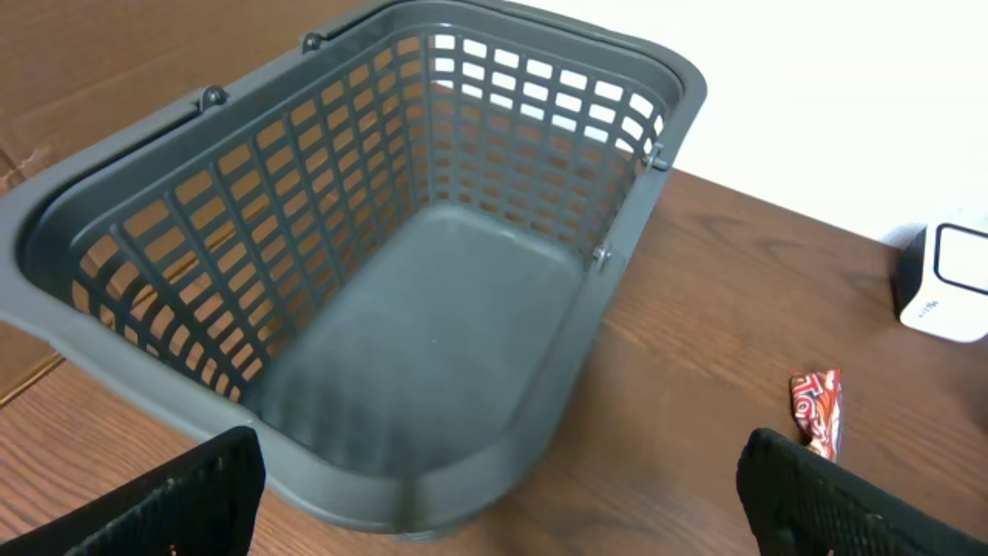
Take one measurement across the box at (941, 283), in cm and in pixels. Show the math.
Real span ≈ 13.8 cm
Opposite edges: (941, 221), (941, 337)
Span in pixels = 337 − 221 = 116 px
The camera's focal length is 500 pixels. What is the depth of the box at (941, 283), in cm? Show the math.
Distance from the camera = focal length × real span / span in pixels = 500 × 13.8 / 116 = 59.5 cm
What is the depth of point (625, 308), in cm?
58.8
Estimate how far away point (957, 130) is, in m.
0.572
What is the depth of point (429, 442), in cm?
45.4
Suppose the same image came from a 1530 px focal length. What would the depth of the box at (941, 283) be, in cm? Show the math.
Distance from the camera = focal length × real span / span in pixels = 1530 × 13.8 / 116 = 182.0 cm
